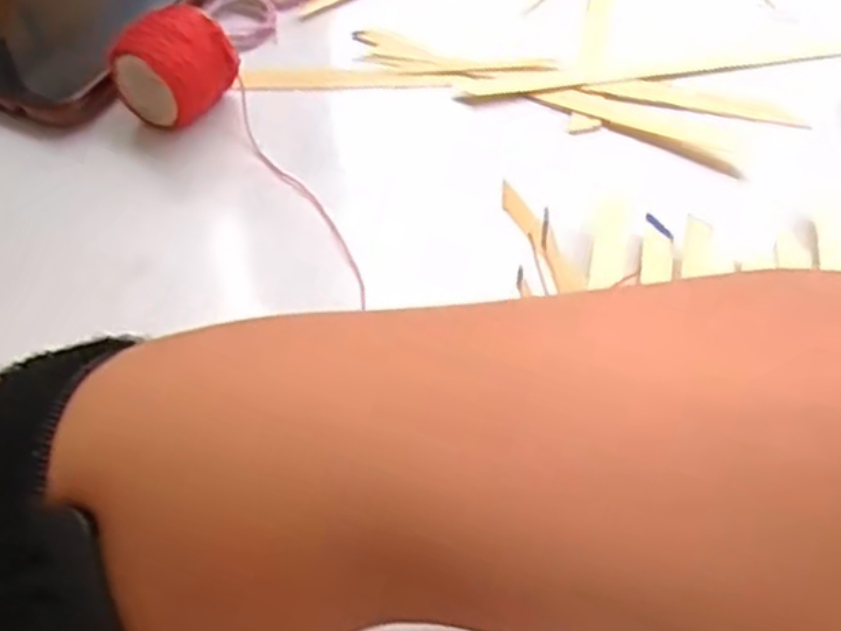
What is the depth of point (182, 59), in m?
0.300
